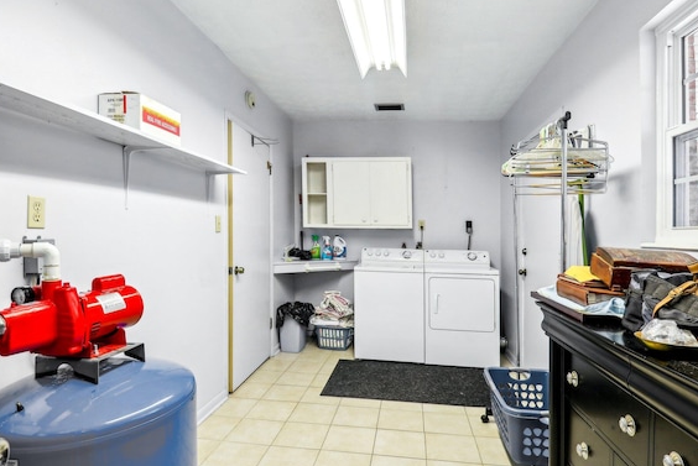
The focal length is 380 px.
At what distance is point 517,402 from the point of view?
96.4 inches

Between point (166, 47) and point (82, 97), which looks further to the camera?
point (166, 47)

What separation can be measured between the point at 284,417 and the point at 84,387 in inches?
69.1

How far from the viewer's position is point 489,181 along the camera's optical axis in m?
4.36

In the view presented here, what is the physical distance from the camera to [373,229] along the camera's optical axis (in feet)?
14.6

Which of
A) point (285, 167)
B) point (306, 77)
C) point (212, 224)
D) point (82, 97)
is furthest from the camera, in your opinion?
point (285, 167)

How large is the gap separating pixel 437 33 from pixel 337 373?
110 inches

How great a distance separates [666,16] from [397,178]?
8.79ft

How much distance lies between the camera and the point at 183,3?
2.15 meters

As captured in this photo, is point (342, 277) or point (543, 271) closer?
point (543, 271)

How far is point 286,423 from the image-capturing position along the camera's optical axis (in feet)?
8.10

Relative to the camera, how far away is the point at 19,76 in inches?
51.4

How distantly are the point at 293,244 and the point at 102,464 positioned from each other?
140 inches

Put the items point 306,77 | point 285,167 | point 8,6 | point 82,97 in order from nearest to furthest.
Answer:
point 8,6
point 82,97
point 306,77
point 285,167

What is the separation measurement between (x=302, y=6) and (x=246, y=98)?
1.15 meters

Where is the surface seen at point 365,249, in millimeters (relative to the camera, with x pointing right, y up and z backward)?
(179, -180, -4125)

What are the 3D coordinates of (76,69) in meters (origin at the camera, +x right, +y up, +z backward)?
(-1.13, 0.67, -1.54)

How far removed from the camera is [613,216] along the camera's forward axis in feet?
6.39

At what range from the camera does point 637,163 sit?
1751 mm

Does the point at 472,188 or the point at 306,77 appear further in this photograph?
the point at 472,188

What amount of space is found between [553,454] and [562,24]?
7.73 feet

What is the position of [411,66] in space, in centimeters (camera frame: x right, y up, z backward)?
(48, 129, -296)

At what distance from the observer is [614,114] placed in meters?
1.95
